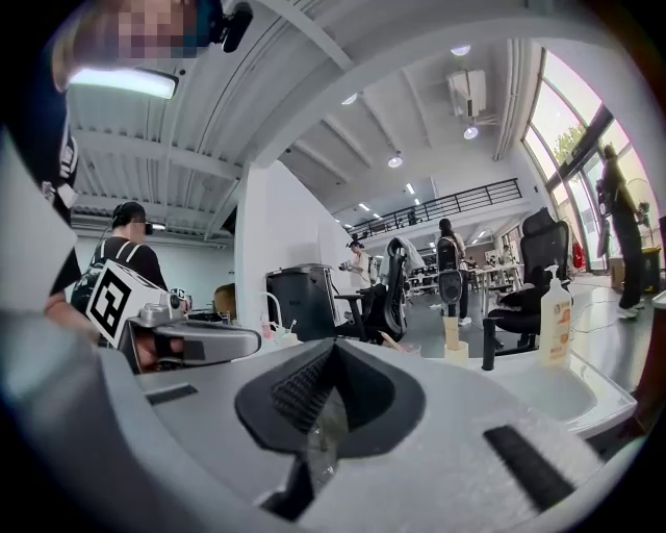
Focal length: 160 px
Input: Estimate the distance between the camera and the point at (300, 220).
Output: 3.16 m
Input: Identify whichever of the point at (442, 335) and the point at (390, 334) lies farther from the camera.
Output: the point at (442, 335)
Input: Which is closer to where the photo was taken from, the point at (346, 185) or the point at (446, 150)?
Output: the point at (446, 150)
